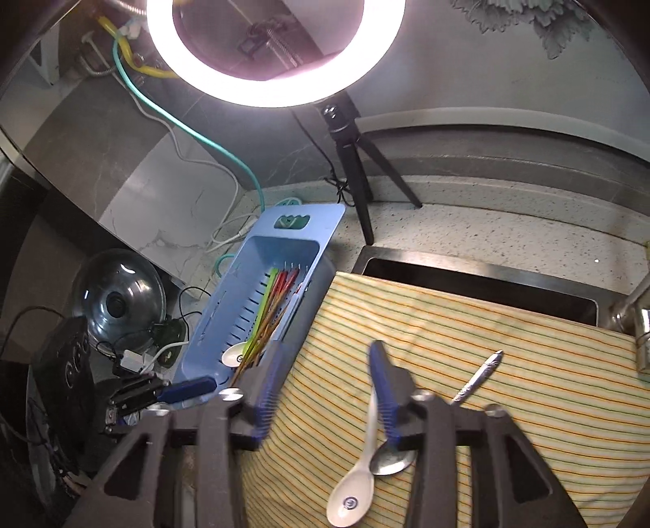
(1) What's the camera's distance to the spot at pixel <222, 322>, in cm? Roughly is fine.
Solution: I'd estimate 40 cm.
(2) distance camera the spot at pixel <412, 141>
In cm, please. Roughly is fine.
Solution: Depth: 32 cm.
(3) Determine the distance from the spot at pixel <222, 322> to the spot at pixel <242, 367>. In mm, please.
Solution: That's roughly 99 mm.
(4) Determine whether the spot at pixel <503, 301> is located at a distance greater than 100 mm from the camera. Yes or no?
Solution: yes
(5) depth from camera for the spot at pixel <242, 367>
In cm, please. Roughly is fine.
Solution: It's about 34 cm away.
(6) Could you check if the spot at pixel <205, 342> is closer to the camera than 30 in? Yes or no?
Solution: yes
